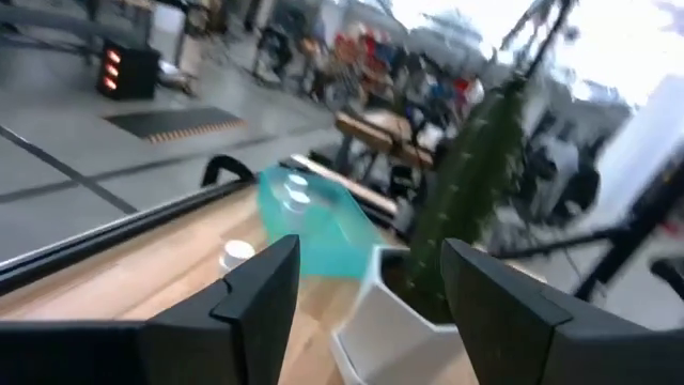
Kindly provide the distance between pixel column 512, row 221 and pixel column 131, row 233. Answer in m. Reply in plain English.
roughly 4.32m
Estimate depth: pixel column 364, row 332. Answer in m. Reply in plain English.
Maybe 0.38m.
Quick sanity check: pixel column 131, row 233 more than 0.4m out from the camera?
Yes
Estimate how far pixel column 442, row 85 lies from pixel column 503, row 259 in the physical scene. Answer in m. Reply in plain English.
I'd say 2.84m.
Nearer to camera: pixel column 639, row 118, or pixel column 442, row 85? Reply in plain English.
Closer: pixel column 442, row 85
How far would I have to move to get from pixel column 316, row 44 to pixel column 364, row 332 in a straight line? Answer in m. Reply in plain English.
Looks like 5.70m.
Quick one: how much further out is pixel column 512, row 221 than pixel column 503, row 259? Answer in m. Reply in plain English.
3.35m more distance.
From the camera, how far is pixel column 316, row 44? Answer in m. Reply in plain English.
The camera is 5.46m from pixel column 316, row 44.
